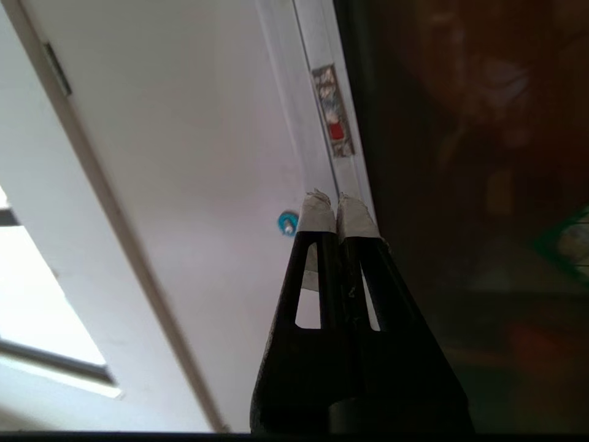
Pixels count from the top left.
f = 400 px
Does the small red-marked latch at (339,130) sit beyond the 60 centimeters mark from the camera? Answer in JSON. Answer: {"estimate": false}
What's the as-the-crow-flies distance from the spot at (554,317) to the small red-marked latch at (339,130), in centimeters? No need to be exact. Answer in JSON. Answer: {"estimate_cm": 30}
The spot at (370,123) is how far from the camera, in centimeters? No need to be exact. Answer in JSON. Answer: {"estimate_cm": 38}
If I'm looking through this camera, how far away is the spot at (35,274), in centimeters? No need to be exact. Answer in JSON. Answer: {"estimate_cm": 144}
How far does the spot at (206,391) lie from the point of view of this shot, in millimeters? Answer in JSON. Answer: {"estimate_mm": 1188}
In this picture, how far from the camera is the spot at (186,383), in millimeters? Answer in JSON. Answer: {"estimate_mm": 1163}
